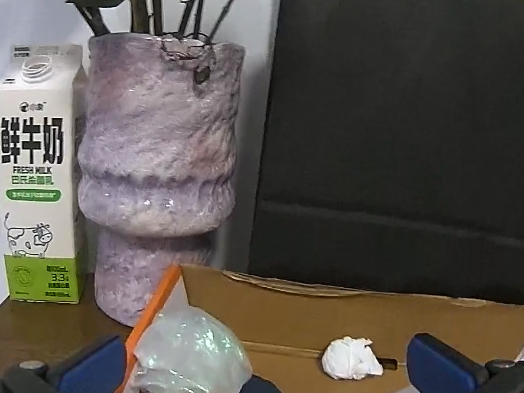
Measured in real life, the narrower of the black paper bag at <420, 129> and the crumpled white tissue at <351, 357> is the crumpled white tissue.
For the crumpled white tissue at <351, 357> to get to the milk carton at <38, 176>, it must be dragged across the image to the left.
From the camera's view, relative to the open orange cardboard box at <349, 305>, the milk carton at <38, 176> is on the left.
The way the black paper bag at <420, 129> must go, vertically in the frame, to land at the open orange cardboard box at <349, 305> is down.
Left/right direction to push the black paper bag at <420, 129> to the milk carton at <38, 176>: left.
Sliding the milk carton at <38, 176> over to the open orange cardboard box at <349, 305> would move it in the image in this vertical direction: down.
